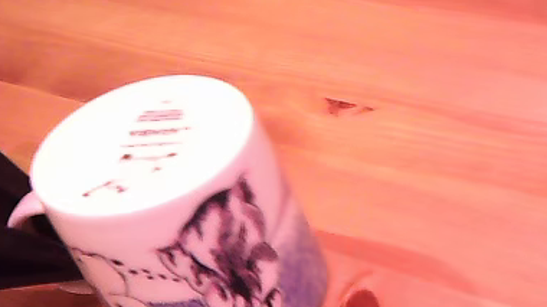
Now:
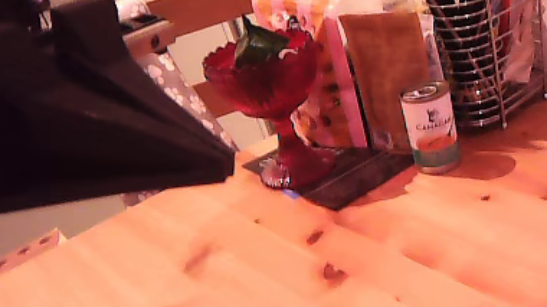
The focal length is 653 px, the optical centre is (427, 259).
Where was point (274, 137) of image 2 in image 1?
out of view
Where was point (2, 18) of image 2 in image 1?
out of view
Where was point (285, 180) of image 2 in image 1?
out of view
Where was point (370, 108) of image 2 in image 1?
out of view
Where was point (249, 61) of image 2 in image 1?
out of view
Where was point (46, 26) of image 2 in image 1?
out of view
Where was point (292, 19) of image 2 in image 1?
out of view
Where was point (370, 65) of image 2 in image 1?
out of view
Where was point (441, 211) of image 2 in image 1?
[40, 7]
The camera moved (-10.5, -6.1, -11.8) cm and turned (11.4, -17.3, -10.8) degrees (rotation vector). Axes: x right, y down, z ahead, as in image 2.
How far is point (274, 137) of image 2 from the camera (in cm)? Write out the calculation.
Match in image 1: out of view, so can't triangulate
Estimated depth ≈ 88.9 cm
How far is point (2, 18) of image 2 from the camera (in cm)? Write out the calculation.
Match in image 1: out of view, so can't triangulate
Estimated depth ≈ 23.2 cm
